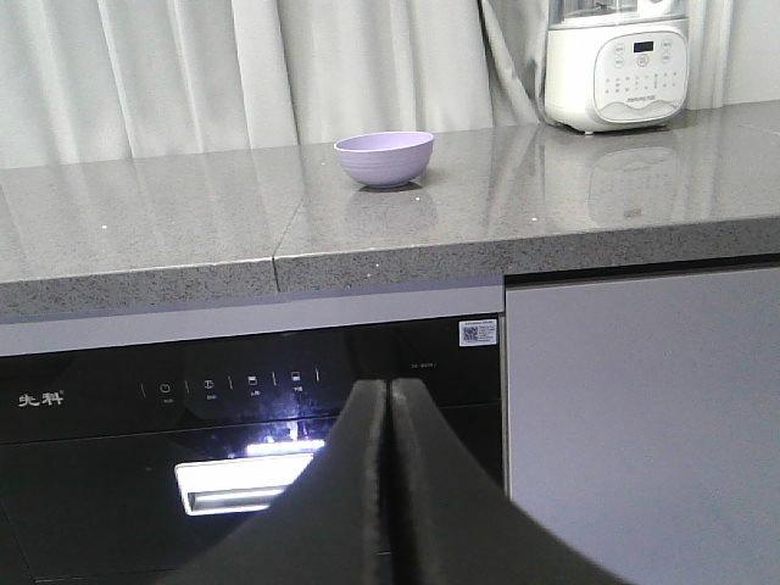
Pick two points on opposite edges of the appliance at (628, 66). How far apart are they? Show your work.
Actual size ≈ 22.3 cm
Opposite edges: (546, 66), (687, 66)
Apparent size = 687 - 546 = 141 px
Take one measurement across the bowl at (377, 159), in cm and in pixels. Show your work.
Actual size ≈ 11.5 cm
Opposite edges: (339, 159), (429, 159)
Apparent size = 429 - 339 = 90 px
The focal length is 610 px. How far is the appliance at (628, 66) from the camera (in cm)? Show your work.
Distance from the camera = focal length · actual size / apparent size = 610 · 22.3 / 141 = 96.5 cm
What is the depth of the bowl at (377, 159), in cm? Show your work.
Distance from the camera = focal length · actual size / apparent size = 610 · 11.5 / 90 = 77.9 cm
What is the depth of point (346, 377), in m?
0.66
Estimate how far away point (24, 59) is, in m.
1.14
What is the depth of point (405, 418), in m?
0.10
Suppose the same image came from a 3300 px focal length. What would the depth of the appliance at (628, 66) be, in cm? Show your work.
Distance from the camera = focal length · actual size / apparent size = 3300 · 22.3 / 141 = 521.9 cm
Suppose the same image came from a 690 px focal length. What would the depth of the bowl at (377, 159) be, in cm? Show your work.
Distance from the camera = focal length · actual size / apparent size = 690 · 11.5 / 90 = 88.2 cm
